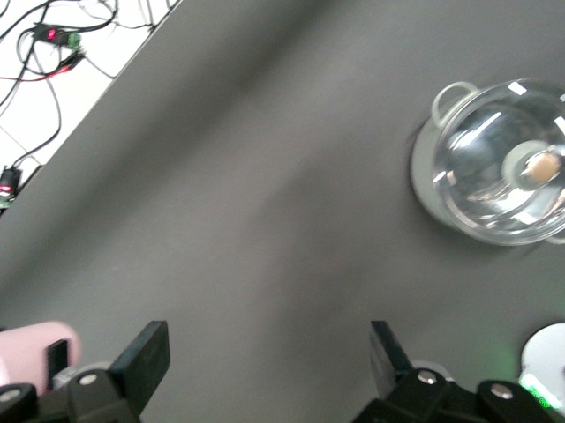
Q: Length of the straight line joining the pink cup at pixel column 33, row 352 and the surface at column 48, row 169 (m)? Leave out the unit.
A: 0.537
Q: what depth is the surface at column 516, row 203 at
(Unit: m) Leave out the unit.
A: 0.552
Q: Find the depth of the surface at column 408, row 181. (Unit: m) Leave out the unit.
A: 0.639
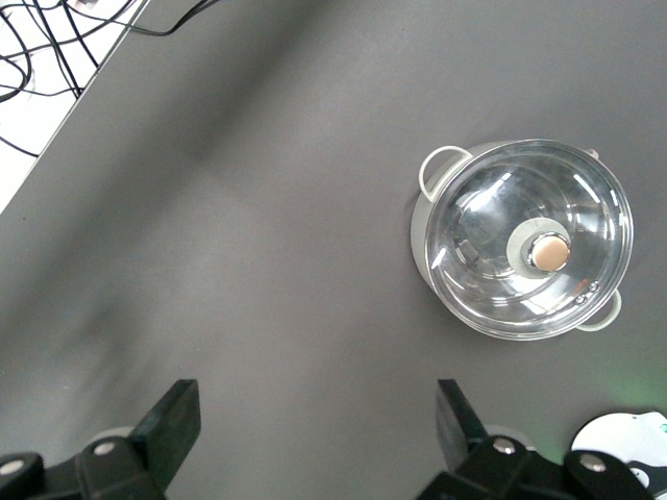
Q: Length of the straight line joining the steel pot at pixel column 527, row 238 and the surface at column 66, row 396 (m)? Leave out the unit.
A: 0.763
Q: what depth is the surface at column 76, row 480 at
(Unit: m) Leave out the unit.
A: 0.099
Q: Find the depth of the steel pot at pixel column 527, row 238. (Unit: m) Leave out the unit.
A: 0.427
